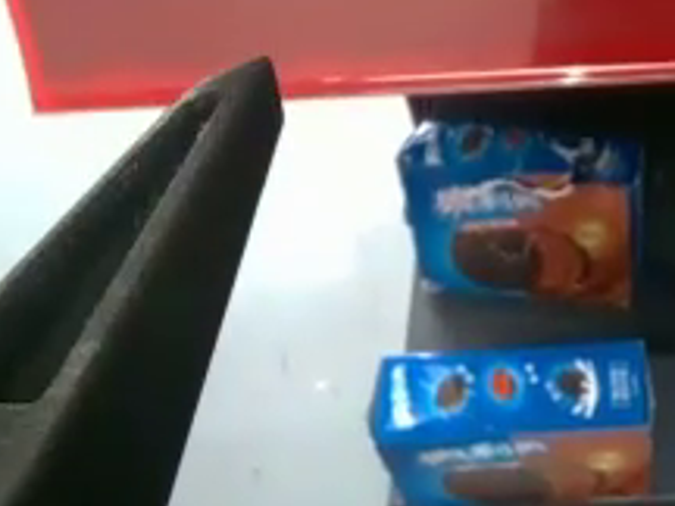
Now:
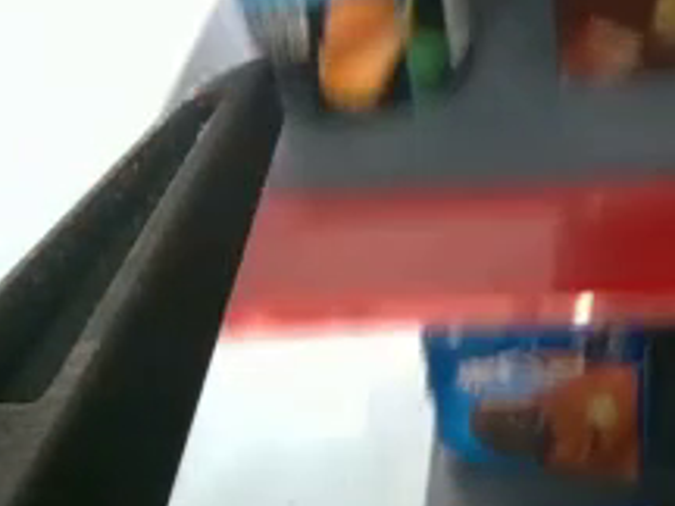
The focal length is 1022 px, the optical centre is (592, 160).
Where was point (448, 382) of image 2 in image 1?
[426, 211]
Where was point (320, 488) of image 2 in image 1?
[309, 332]
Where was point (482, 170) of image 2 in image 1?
out of view
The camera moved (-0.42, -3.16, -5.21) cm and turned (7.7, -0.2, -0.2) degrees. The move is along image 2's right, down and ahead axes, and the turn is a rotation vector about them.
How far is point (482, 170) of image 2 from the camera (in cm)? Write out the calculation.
In image 1: out of view, so can't triangulate
Depth: about 30.1 cm
